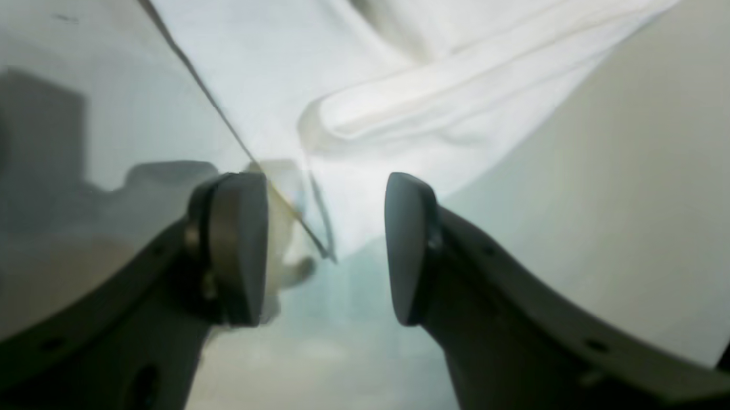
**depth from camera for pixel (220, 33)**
around 136 millimetres

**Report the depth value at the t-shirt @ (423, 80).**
around 175 millimetres

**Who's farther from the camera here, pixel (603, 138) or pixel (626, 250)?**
pixel (626, 250)

